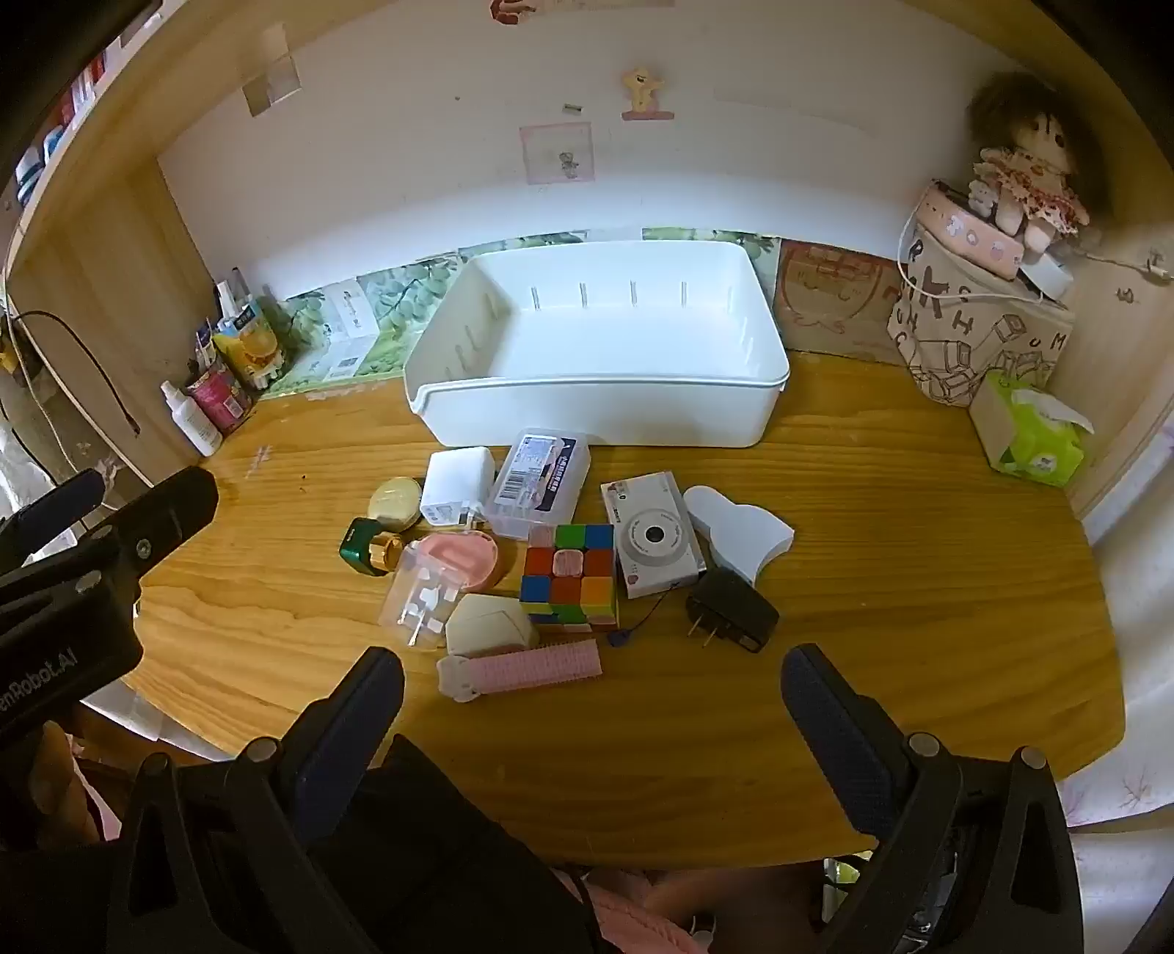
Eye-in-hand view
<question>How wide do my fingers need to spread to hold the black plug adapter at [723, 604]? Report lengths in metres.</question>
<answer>The black plug adapter at [723, 604] measures 0.041 metres across.</answer>
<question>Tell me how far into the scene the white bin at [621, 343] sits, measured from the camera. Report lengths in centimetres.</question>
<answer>The white bin at [621, 343] lies at roughly 46.1 centimetres from the camera.</answer>
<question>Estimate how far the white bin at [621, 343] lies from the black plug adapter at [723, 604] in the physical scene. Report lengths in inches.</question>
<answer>The estimated distance from the white bin at [621, 343] to the black plug adapter at [723, 604] is 12.2 inches.</answer>
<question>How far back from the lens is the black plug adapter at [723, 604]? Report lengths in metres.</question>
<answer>The estimated depth of the black plug adapter at [723, 604] from the camera is 0.276 metres.</answer>
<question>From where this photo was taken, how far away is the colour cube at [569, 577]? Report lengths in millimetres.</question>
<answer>The depth of the colour cube at [569, 577] is 264 millimetres.</answer>
